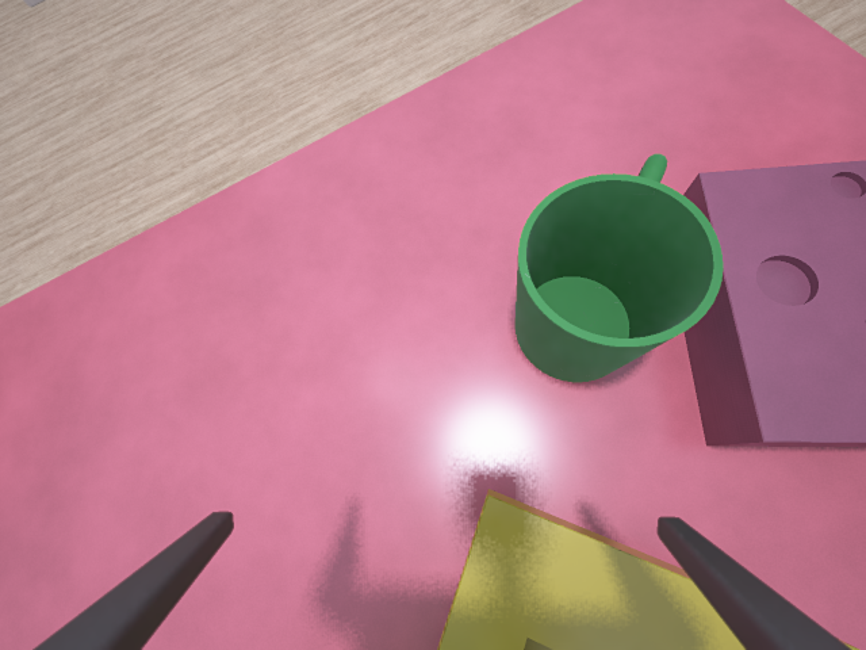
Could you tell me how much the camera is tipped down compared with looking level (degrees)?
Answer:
70 deg
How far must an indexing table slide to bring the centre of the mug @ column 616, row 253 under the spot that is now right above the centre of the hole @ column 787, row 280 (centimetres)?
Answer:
9.0cm
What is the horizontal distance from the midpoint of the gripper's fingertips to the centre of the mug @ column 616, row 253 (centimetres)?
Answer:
11.4cm
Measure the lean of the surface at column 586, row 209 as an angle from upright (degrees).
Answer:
2 deg
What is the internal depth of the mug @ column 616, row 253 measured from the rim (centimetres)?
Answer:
8.9cm
